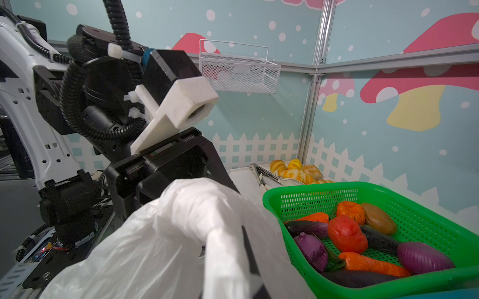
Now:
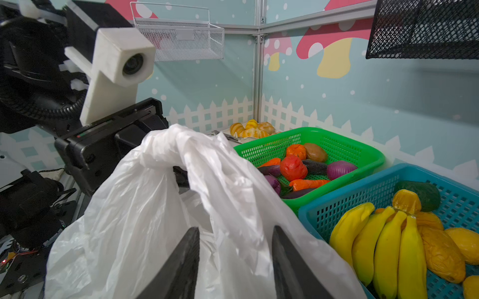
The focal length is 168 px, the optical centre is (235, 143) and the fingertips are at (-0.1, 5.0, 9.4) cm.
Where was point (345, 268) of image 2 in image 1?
out of view
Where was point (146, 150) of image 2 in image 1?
[164, 210]
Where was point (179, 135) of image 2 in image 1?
[205, 204]
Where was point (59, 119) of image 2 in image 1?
[108, 140]
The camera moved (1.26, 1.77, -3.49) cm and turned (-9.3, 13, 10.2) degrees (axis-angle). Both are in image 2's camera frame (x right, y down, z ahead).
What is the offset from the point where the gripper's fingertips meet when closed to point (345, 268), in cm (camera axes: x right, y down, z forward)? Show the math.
Match in image 1: out of view, so can't triangulate
Estimated depth ≈ 9.8 cm
Right of the camera ≈ 6.5 cm
Down from the camera ≈ 6.9 cm
Offset = (right, down, depth) − fingertips = (6.5, 6.9, 9.8) − (-0.1, 5.0, 9.4) = (6.6, 1.9, 0.4) cm
Would closing now pinch that exact spot? no
